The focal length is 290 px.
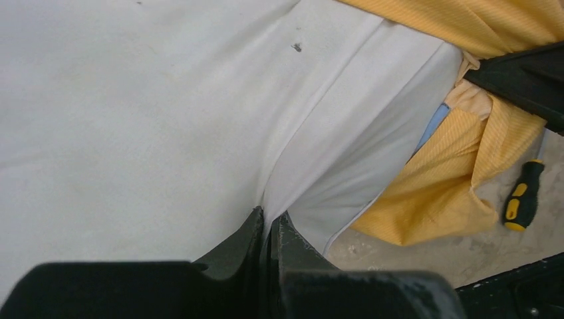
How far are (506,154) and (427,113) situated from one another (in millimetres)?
74

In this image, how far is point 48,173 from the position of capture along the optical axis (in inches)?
9.38

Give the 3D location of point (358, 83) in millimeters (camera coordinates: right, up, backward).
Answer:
(49, 54, -194)

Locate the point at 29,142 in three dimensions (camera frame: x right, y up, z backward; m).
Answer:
(-0.217, 0.016, -0.238)

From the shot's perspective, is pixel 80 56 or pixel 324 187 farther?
pixel 80 56

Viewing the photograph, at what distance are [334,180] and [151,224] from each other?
0.155 m

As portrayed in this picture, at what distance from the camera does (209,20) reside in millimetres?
230

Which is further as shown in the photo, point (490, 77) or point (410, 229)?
point (410, 229)

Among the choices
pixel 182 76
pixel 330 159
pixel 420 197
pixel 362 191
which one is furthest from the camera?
pixel 420 197

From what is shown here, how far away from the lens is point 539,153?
0.399 m

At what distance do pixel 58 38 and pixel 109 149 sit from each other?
10.4 cm

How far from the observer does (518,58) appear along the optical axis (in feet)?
0.708

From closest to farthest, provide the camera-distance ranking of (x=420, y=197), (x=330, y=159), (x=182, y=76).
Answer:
(x=330, y=159), (x=182, y=76), (x=420, y=197)

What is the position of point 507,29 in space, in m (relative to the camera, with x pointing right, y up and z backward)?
(0.164, 0.098, -0.209)

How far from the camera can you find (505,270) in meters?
0.371

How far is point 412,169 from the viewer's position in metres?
0.238

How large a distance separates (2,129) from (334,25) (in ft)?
0.932

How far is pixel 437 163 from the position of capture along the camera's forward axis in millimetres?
243

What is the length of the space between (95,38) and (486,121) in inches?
13.15

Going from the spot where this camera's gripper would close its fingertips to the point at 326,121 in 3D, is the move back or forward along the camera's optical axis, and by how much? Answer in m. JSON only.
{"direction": "forward", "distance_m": 0.039}

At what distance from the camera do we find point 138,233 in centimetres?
23.6

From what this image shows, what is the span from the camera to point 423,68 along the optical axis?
20.2 cm

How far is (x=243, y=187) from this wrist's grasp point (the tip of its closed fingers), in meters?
0.084

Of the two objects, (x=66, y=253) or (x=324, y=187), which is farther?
(x=66, y=253)

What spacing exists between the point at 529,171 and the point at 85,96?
51.7cm

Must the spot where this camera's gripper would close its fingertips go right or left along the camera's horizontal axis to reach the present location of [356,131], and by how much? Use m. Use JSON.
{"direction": "right", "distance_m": 0.053}

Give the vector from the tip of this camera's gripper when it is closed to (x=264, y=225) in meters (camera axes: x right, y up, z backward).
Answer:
(-0.003, -0.006, 0.011)
